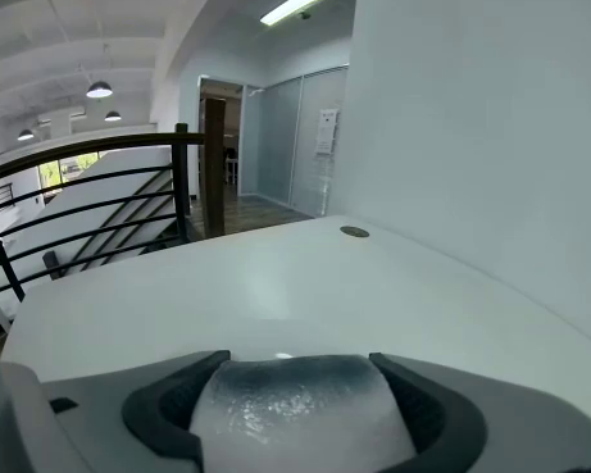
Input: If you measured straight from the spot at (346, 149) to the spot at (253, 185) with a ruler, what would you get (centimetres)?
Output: I get 500.3 centimetres.
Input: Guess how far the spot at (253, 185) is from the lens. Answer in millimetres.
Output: Roughly 5196 millimetres from the viewpoint.
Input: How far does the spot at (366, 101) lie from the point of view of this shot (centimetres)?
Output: About 43.5 centimetres.
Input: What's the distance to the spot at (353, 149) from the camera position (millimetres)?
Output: It's about 493 millimetres away.
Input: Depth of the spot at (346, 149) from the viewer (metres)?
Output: Close to 0.508 metres.
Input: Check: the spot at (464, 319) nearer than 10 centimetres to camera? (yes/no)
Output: No.
